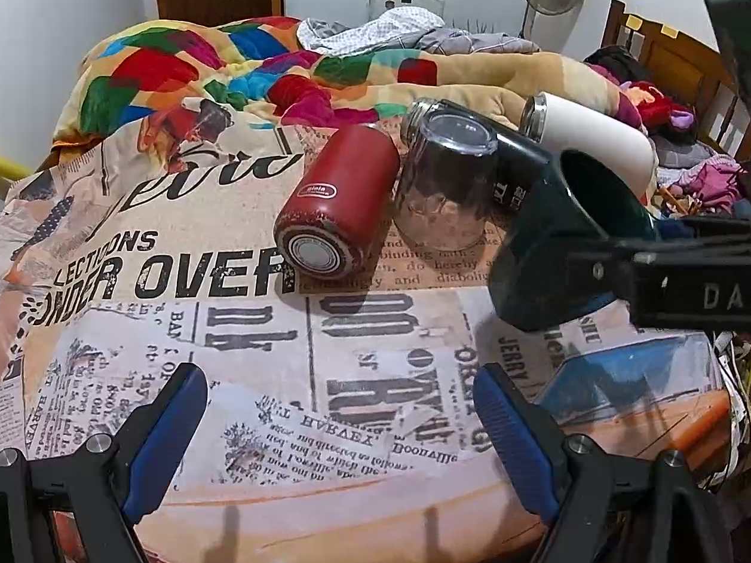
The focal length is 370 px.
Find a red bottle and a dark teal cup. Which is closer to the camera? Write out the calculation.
Red bottle: at (327, 225), depth ≈ 19.7 cm
Dark teal cup: at (563, 202), depth ≈ 12.5 cm
Depths: 12.5 < 19.7
Closer: dark teal cup
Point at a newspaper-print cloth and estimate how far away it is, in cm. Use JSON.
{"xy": [340, 483], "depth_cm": 16.0}
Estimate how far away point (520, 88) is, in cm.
59.2
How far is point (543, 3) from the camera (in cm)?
122.0
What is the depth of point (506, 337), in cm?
21.4
